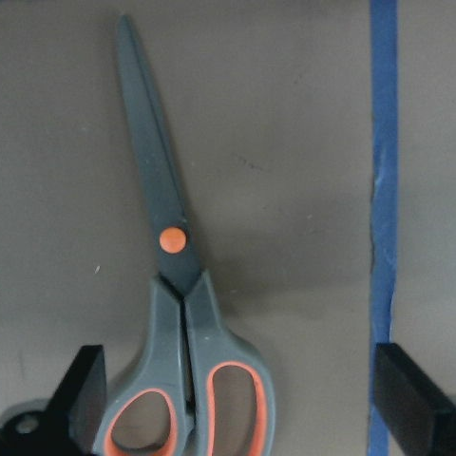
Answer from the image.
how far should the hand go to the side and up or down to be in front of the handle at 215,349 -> Left: 0.7 cm; up: 0.8 cm.
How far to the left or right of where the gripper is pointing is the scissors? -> Left: 1.9 cm.
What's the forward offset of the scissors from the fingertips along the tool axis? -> Approximately 1.6 cm.
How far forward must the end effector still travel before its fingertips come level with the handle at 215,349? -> Approximately 1.5 cm.
